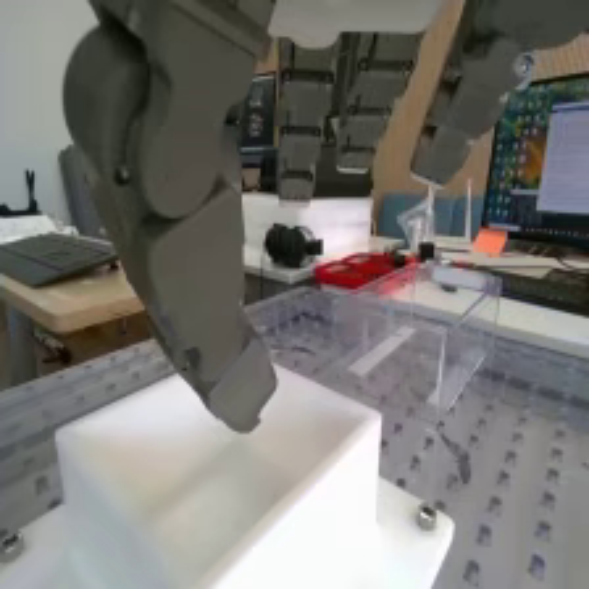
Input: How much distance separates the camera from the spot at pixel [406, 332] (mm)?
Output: I'd estimate 298 mm.
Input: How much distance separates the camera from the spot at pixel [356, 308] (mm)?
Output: I'd estimate 340 mm.
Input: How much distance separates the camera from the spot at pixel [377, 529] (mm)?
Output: I'd estimate 186 mm.
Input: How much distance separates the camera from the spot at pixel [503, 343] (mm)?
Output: I'd estimate 421 mm.
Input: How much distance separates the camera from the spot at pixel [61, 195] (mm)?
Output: I'd estimate 2648 mm.
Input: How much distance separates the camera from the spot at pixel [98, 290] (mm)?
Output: I'd estimate 740 mm.
